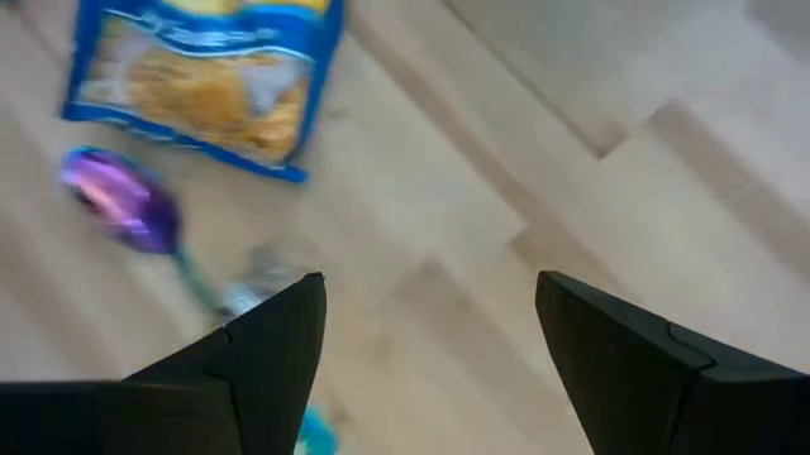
If the right half of the photo were blacked out, could you still see the blue-and-yellow ramen packet at pixel (198, 71)?
yes
If I nudge the blue-and-yellow ramen packet at pixel (198, 71) horizontally to increase its separation from the gripper, does it move left or right?
left
